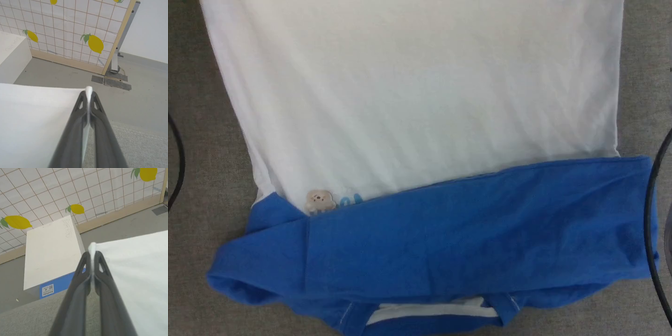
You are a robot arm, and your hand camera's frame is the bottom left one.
The spot at pixel x=45, y=248 and the spot at pixel x=6, y=272: which is further from the camera?
Answer:
The spot at pixel x=6, y=272
Which is closer to where the photo was taken from, the spot at pixel x=118, y=178 or the spot at pixel x=126, y=229?
Answer:
The spot at pixel x=118, y=178
distance camera the spot at pixel x=51, y=241
Report lengths in millimeters.
Answer:
About 559 millimeters
What's the camera's distance to the white box @ x=51, y=253? Report lengths in millimeters.
Answer:
About 520 millimeters
distance camera the spot at pixel x=100, y=236
Report lengths in millimeters.
Answer:
About 697 millimeters
I'm wondering how far the white box @ x=51, y=253 is from the spot at pixel x=126, y=229. Report lengths in millimeters.
Answer:
About 395 millimeters
What distance separates the spot at pixel x=17, y=192 from the camera? Report lengths in millimeters.
Answer:
About 486 millimeters
